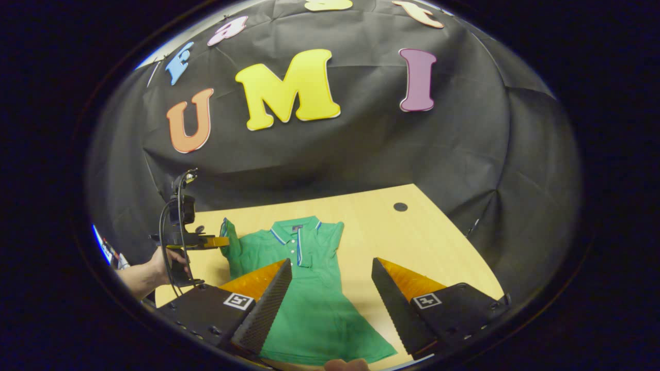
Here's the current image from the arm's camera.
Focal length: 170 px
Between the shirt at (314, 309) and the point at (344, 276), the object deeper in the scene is the point at (344, 276).
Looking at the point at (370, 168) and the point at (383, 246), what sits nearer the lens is the point at (383, 246).
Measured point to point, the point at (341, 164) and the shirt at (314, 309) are 21 inches apart.
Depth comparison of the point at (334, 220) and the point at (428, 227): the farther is the point at (334, 220).
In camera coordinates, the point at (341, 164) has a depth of 25 inches.
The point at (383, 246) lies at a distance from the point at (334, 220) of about 8 inches.
